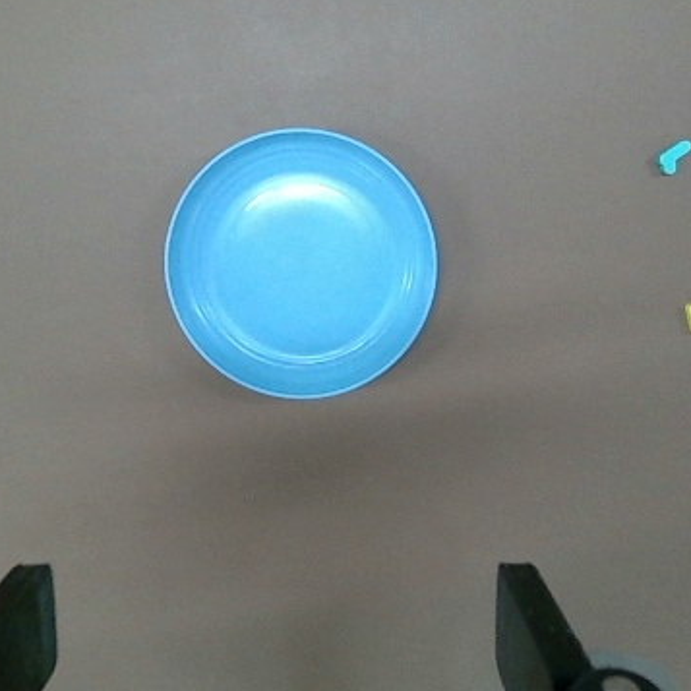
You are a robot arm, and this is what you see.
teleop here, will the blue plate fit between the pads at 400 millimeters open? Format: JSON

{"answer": true}

